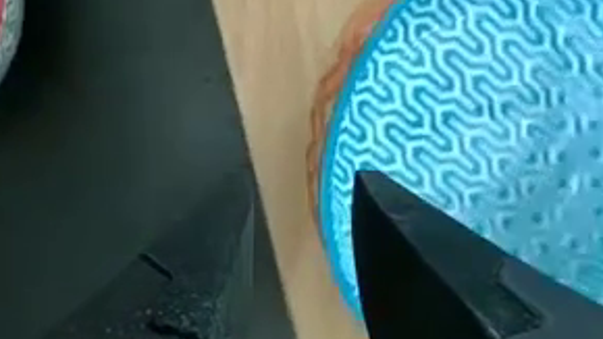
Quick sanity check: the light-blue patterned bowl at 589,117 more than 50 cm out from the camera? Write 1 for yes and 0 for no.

0

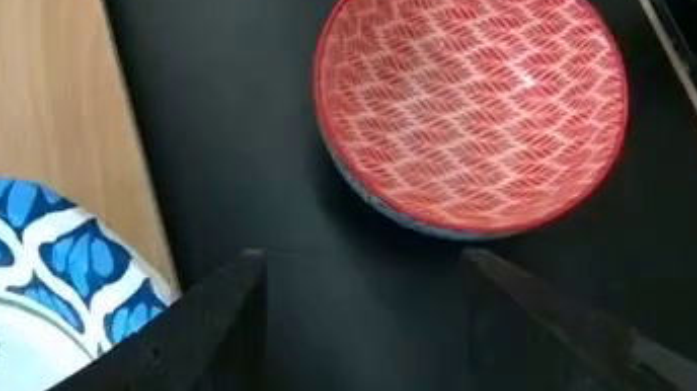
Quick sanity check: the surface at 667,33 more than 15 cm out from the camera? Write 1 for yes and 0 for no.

1

